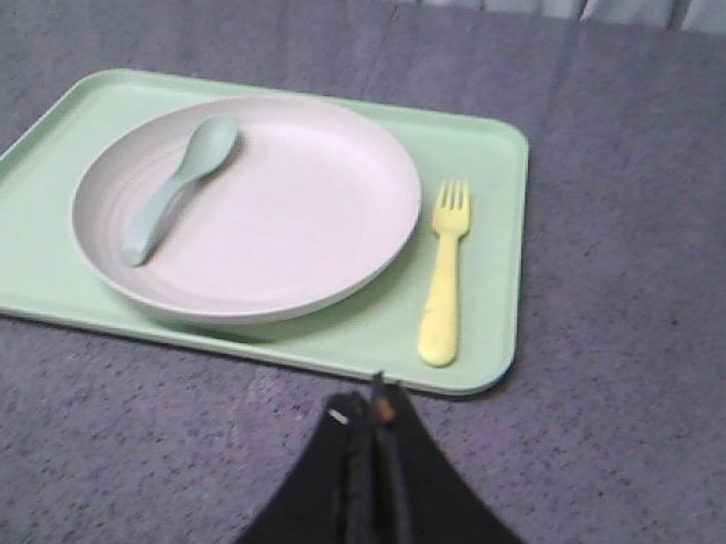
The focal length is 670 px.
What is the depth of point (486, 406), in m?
0.357
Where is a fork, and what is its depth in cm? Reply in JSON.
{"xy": [451, 217], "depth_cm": 46.0}
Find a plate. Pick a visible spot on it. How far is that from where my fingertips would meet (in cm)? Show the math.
Where the fingertips would meet: pixel (372, 443), depth ~ 11.7 cm
Plate: pixel (312, 206), depth ~ 47.1 cm
Ahead = object depth - fingertip depth = 47.1 - 11.7 = 35.4 cm
Right of the fingertips ~ -3.3 cm
Down from the fingertips ~ -6.9 cm
Distance = sqrt(ahead**2 + right**2 + down**2) = sqrt(35.4**2 + (-3.3)**2 + (-6.9)**2) = 36.2 cm
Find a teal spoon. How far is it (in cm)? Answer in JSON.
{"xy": [213, 140], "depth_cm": 49.8}
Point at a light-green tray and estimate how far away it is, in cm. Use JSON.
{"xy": [2, 255], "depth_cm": 43.2}
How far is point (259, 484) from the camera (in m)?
0.323
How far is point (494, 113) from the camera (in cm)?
57.4
